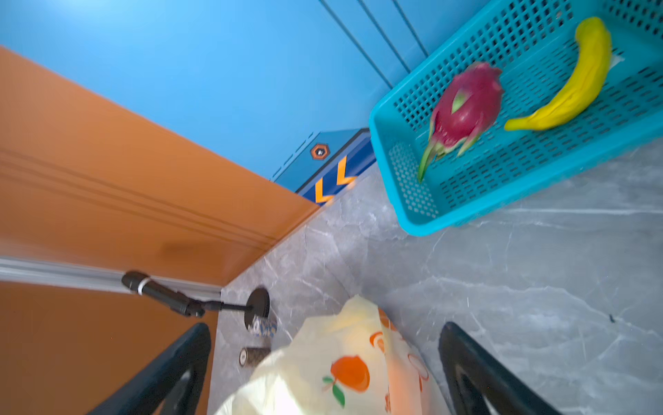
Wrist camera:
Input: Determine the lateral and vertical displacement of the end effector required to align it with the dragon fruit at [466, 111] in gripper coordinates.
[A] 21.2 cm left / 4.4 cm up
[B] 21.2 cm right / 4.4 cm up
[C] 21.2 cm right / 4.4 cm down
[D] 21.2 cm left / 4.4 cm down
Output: [B]
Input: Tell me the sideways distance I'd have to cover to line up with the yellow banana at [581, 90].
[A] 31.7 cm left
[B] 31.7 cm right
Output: [B]
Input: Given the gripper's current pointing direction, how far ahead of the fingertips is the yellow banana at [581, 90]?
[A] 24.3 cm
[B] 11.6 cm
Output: [A]
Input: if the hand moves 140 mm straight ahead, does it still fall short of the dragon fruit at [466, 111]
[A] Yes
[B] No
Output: [A]
